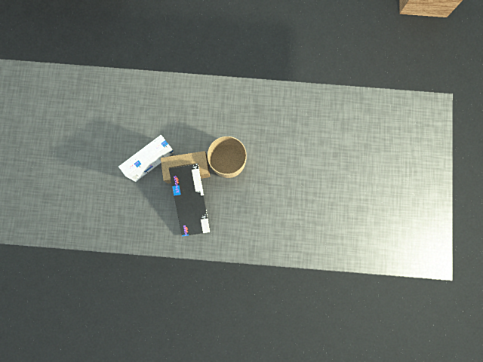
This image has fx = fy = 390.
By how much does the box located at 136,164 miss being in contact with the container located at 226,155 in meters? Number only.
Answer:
0.102
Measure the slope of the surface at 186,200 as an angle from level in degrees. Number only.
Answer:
22
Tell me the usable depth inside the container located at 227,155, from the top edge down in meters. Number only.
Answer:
0.075
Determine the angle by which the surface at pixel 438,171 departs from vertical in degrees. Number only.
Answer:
90
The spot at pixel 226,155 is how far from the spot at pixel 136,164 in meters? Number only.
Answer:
0.246
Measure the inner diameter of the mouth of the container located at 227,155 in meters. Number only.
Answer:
0.098
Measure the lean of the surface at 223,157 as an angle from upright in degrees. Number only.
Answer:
90
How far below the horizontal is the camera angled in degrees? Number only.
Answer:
82
